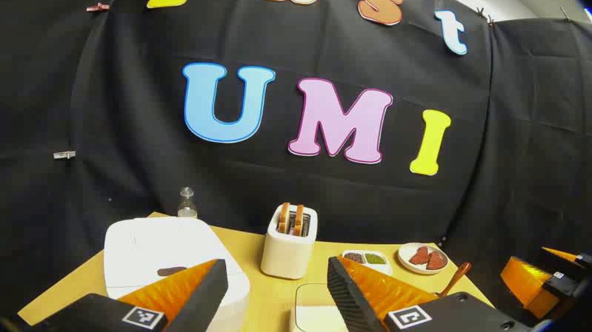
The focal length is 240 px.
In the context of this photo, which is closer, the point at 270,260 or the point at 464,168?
the point at 270,260

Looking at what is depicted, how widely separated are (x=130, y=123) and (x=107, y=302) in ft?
2.83

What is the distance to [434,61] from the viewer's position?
2.450ft

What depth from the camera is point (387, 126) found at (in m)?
0.81

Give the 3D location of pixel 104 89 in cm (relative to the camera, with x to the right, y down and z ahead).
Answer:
(-75.0, -34.0, 66.1)

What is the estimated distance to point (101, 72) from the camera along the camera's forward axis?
63.6cm

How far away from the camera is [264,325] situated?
402mm

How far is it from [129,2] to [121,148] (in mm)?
735

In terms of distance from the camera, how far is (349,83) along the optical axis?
767mm

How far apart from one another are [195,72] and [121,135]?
1.320 ft

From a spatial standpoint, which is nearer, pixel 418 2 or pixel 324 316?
pixel 324 316

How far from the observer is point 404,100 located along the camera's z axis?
2.593 ft

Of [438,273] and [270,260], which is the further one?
[438,273]

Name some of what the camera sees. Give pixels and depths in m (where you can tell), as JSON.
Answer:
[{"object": "wooden spoon", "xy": [456, 277]}, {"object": "toaster", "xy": [288, 245], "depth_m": 0.545}, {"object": "white rice cooker", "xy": [161, 256]}]

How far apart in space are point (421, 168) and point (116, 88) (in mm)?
1251

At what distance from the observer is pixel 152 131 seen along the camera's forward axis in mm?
727

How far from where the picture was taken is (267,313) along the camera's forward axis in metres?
0.44

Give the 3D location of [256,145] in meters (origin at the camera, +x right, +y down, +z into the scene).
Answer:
(-0.134, -0.081, 0.800)
